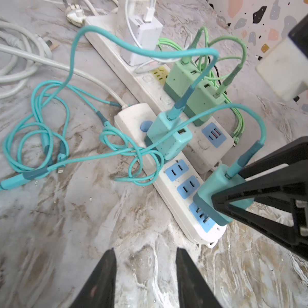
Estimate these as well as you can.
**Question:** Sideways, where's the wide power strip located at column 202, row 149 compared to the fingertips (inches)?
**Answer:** 3.1 in right.

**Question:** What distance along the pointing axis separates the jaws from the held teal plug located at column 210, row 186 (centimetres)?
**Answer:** 7.5 cm.

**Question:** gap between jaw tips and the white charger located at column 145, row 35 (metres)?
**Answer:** 0.250 m.

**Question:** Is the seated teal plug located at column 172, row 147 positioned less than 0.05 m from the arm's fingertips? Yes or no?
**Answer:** No.

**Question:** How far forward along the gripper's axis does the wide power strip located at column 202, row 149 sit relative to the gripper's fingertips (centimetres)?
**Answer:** 16.1 cm.

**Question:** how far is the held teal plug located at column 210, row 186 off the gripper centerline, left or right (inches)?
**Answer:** 2.4 in right.

